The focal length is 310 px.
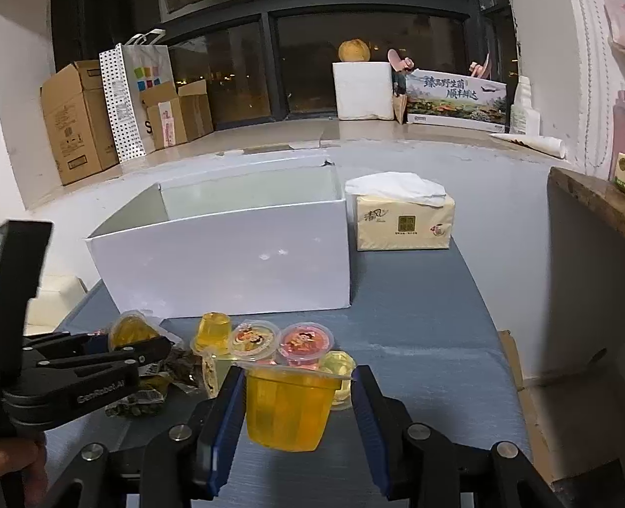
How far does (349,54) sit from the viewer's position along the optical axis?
2.485ft

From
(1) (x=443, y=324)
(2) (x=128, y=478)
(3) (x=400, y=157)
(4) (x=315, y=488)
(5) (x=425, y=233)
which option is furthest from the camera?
(3) (x=400, y=157)

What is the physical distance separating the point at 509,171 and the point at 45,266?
51.34 inches

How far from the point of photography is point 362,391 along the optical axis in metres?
0.093

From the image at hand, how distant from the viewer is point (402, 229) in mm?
397

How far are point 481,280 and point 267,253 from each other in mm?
535

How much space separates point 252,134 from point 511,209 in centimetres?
62.6

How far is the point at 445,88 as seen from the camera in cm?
67.9

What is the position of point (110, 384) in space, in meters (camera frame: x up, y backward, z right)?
(-0.065, -0.124, -0.107)

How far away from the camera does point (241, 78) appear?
958mm

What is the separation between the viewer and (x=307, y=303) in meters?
0.315

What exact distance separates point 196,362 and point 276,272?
0.114 m

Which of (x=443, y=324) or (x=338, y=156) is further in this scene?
(x=338, y=156)

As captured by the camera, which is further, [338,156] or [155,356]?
[338,156]

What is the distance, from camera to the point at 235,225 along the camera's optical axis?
267 millimetres

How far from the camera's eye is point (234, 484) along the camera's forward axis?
0.527 ft

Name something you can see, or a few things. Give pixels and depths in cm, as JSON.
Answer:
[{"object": "upright orange jelly cup", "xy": [288, 415], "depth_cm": 10.0}, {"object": "white box", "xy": [223, 266], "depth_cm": 29.0}, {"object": "blue-grey table", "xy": [426, 330], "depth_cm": 27.9}, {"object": "tissue pack", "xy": [404, 222], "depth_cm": 39.0}]

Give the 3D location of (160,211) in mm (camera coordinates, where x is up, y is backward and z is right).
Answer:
(76, -454, -248)
